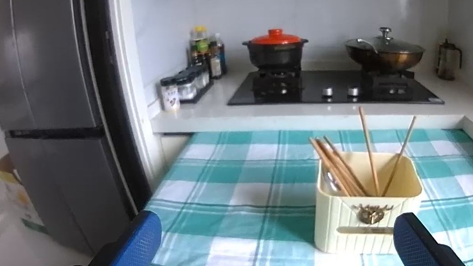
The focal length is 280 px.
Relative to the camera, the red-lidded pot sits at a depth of ninety-seven centimetres.
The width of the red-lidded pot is twenty centimetres.
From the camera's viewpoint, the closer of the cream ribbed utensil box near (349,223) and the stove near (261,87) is the cream ribbed utensil box.
